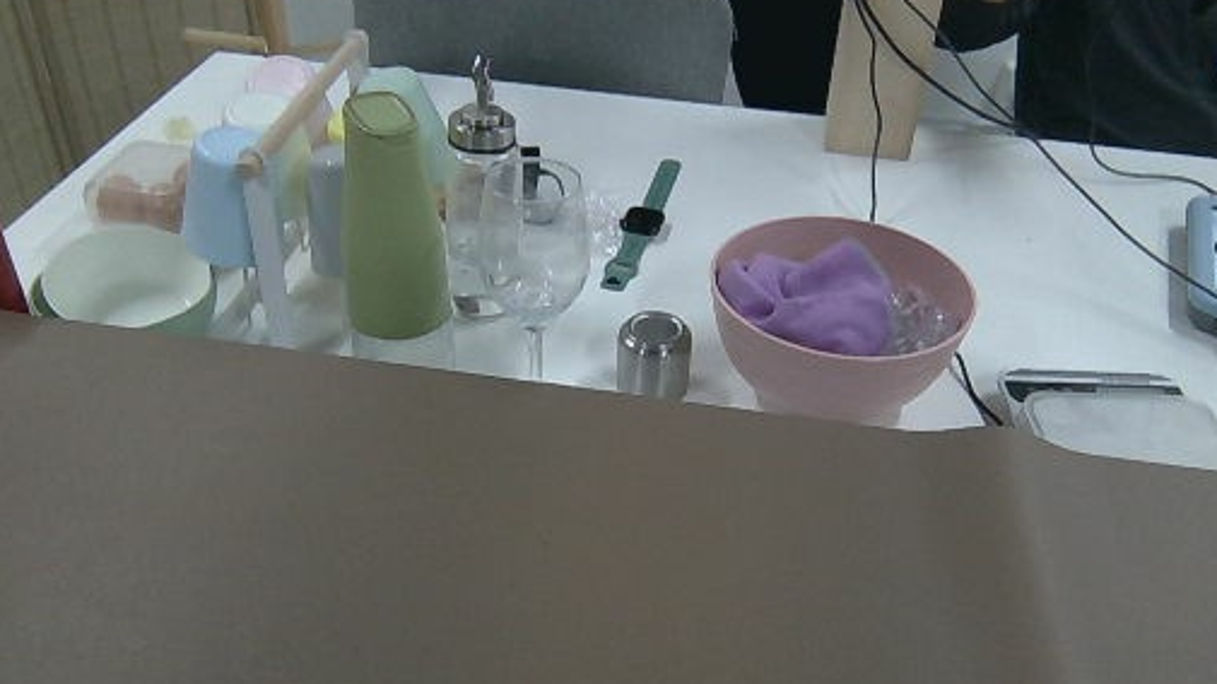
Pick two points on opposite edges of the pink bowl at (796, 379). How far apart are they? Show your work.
Real span ≈ 18.3 cm
Opposite edges: (714, 302), (962, 334)
Span in pixels = √((962 − 714)² + (334 − 302)²) = 250 px
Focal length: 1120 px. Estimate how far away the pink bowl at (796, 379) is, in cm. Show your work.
Distance = focal length × real span / span in pixels = 1120 × 18.3 / 250 = 82.0 cm
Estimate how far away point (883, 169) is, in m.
1.190
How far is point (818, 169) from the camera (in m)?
1.180
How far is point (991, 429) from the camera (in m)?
0.674
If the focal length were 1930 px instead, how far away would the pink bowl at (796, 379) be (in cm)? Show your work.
Distance = focal length × real span / span in pixels = 1930 × 18.3 / 250 = 141.3 cm
